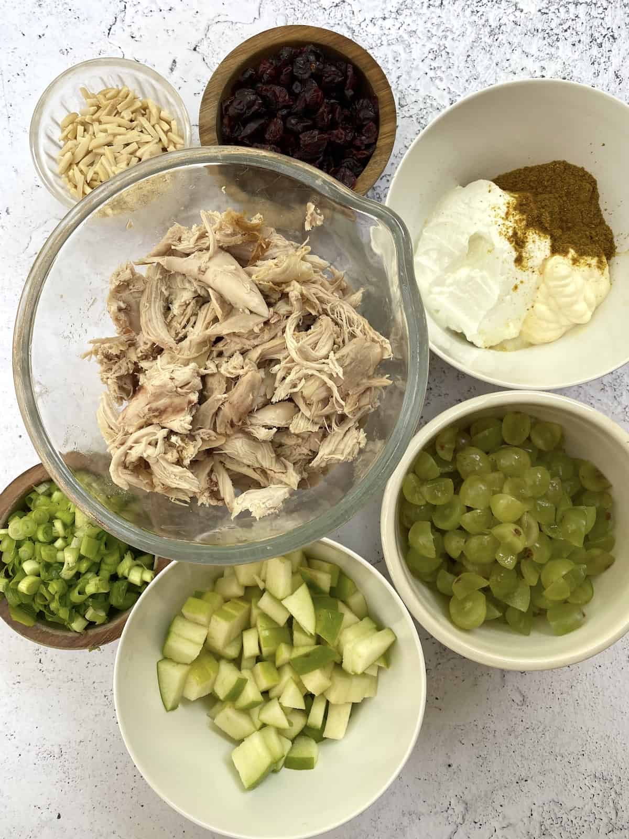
need width of the diced green apple seen at (171,682)
Use a full sentence. Edge to edge, the diced green apple seen at (171,682) spans 14 mm.
Roughly how long would you say the diced green apple seen at (171,682) is? Use a full sentence. The physical length of the diced green apple seen at (171,682) comes to roughly 26 mm.
What's the actual width across the small glass bowl seen at (73,101)? Use a full sentence. The estimated width of the small glass bowl seen at (73,101) is 84 mm.
How wide should I open the fingers to get around the wood grain bowl seen at (300,40)? Use a full sentence. The width across the wood grain bowl seen at (300,40) works out to 98 mm.
